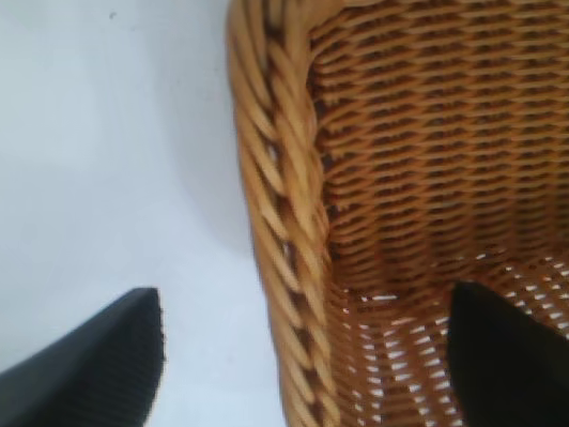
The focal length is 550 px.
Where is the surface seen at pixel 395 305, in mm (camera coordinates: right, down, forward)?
(49, 40, 241)

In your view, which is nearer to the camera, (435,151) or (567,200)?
(435,151)

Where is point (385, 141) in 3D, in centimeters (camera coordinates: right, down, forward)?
(3.9, -2.8, 21.2)

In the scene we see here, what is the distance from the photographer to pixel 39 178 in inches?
7.96

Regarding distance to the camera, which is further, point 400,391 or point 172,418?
point 172,418

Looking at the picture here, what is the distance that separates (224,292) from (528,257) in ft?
0.466

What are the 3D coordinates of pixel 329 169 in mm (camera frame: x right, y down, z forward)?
(17, -17, 210)

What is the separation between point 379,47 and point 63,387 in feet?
0.514

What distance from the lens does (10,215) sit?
20.3 cm

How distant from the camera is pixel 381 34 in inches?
7.70

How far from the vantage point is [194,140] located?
21.3cm

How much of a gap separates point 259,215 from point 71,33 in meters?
0.100

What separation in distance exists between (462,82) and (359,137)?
45 mm

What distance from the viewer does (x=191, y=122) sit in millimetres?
210

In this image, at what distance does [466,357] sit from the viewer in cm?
11.2

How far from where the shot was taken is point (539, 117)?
0.744ft

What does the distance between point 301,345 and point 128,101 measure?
10.9 cm

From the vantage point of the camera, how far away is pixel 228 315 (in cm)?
24.2

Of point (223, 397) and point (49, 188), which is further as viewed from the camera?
point (223, 397)

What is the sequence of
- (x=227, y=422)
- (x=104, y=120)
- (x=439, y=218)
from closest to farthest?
(x=104, y=120) < (x=439, y=218) < (x=227, y=422)

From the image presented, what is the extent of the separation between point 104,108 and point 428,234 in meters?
0.138

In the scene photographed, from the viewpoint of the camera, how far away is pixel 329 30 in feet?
0.625

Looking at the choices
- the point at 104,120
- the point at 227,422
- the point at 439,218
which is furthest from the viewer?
the point at 227,422
